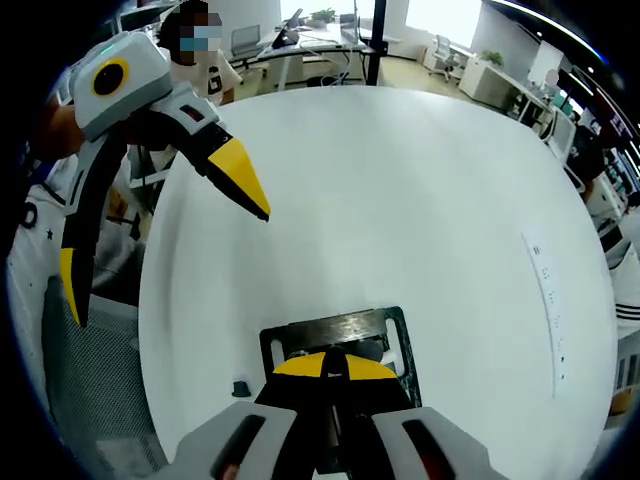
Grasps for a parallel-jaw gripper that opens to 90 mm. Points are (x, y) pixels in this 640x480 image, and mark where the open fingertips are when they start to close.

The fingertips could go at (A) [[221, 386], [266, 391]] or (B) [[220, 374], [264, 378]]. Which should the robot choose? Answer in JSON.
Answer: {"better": "A", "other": "slips"}

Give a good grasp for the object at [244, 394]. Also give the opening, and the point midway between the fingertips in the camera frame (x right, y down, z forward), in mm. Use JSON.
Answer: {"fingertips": [[232, 370], [254, 405]], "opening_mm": 41, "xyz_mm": [-84, 130, 161]}

